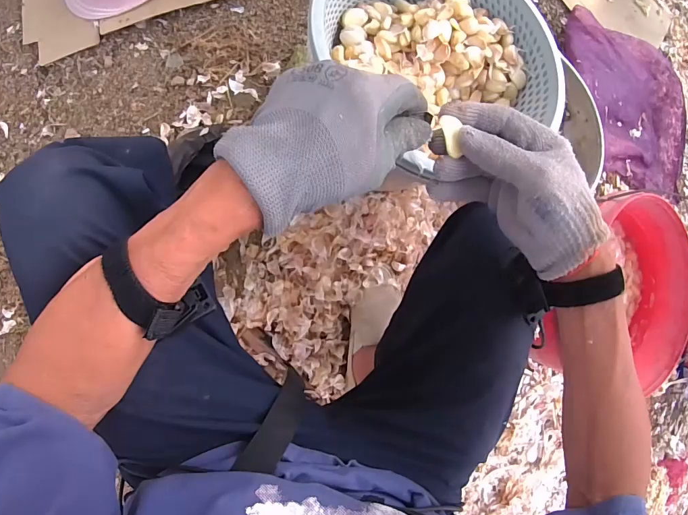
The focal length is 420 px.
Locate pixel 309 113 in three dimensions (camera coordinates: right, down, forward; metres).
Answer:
(-0.018, -0.082, 0.227)

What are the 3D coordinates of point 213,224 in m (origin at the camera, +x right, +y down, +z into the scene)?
(-0.073, -0.019, 0.226)

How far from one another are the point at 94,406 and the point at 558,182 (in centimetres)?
36.2

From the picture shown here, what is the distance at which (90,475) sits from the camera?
7.62 inches

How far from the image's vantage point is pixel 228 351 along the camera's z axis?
1.235 feet

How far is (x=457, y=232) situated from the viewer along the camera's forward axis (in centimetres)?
43.8

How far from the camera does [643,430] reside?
26.2 cm

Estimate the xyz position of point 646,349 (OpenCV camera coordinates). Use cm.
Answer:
(53.9, 14.6, 57.4)

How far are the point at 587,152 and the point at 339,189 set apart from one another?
863 mm

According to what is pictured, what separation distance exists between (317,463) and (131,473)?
187 mm

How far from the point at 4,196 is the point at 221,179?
181mm

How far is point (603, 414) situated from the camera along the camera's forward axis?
277mm

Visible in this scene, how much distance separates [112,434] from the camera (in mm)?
298

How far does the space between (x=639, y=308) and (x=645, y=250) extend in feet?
0.343

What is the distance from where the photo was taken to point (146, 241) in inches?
8.98

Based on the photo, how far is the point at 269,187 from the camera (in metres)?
0.223

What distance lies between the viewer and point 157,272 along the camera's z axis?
0.750ft

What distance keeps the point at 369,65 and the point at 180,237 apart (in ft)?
1.086
